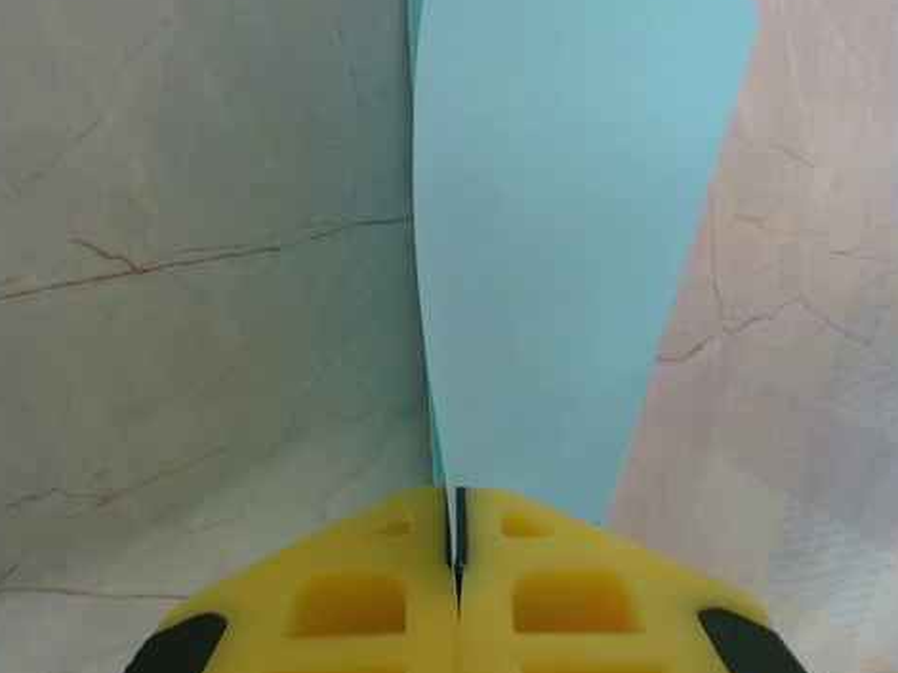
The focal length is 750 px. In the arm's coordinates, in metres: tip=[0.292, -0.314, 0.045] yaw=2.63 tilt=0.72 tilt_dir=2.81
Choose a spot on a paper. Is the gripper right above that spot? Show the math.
Paper: pixel (584, 35)
Where the gripper would land: (342, 439)
Gap right in the image: about 0.047 m
Gap up in the image: about 0.056 m
Image right, in the arm's axes = (cos(yaw), sin(yaw)) = (cos(2.63), sin(2.63)) = (-0.872, 0.490)
Image up, in the arm's axes = (-sin(yaw), cos(yaw)) = (-0.490, -0.872)
Move = gap right * image right + gap up * image up = 0.047 * (-0.872, 0.490) + 0.056 * (-0.490, -0.872) = (-0.068, -0.026) m
Goal = tip + move = (0.292, -0.314) + (-0.068, -0.026) = (0.224, -0.340) m
Length of the move = sqrt((-0.068)^2 + (-0.026)^2) = 0.073 m
Lined up (within 0.02 m)? 0.073 >= 0.02, so no
